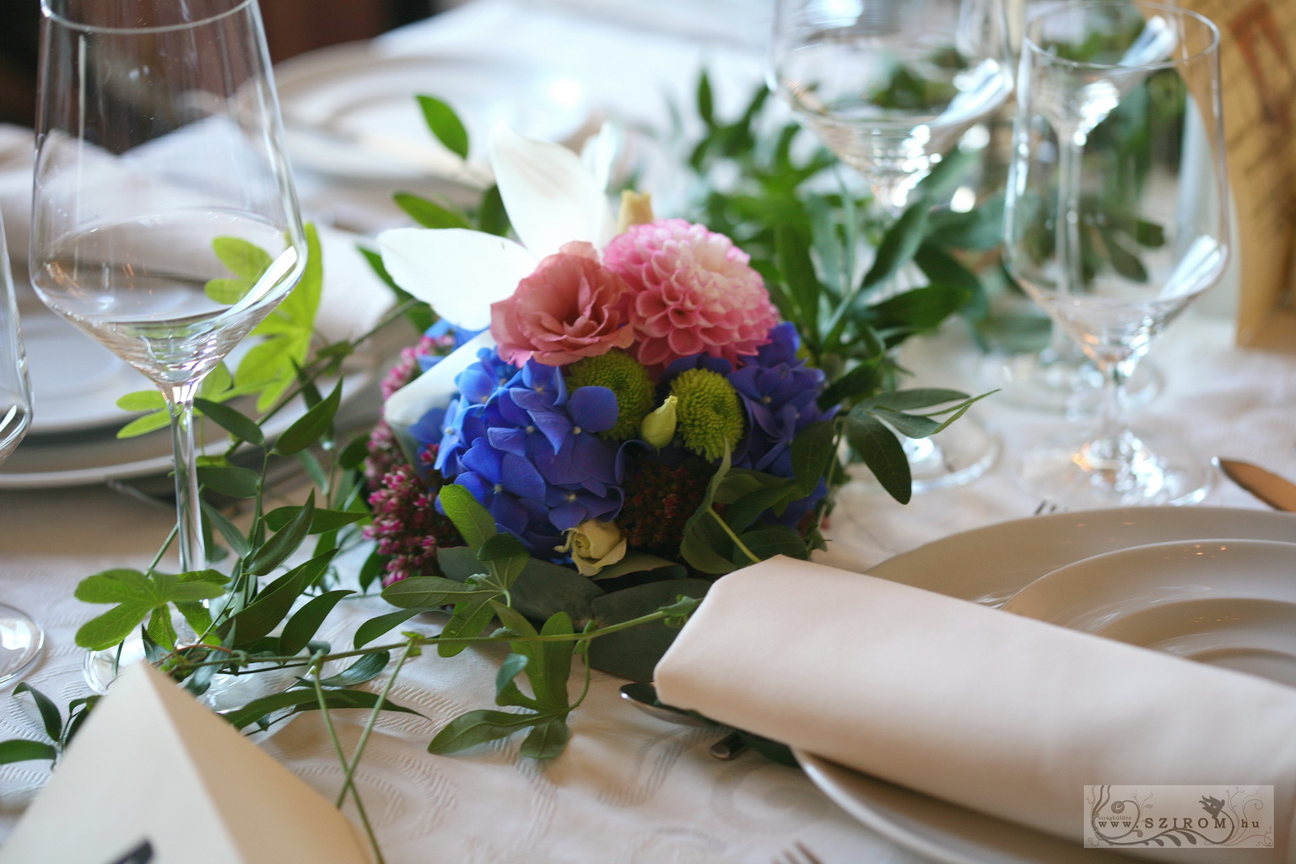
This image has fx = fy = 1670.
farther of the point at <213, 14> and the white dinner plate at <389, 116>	the white dinner plate at <389, 116>
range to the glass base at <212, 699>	0.723 m
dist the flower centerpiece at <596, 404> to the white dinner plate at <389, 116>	0.685 m
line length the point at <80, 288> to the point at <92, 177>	0.047 m
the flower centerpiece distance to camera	0.721 m
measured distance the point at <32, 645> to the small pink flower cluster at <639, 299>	0.323 m
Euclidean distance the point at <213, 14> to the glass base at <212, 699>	0.290 m
